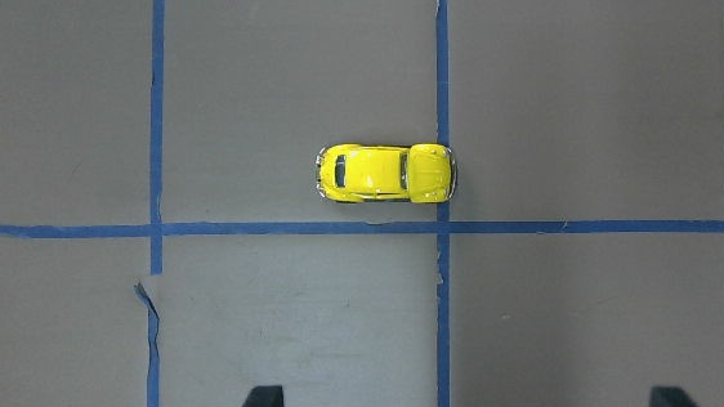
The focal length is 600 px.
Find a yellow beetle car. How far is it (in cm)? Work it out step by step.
Position in the image: (353, 171)
Edges: (317, 173), (456, 173)
Size in pixels = 456 − 317 = 139 px
Actual size ≈ 11.2 cm
Depth = focal length × actual size / size in pixels = 600 × 11.2 / 139 = 48.3 cm
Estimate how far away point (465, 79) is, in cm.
49.7
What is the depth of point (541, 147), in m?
0.494
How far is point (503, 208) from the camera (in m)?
0.494
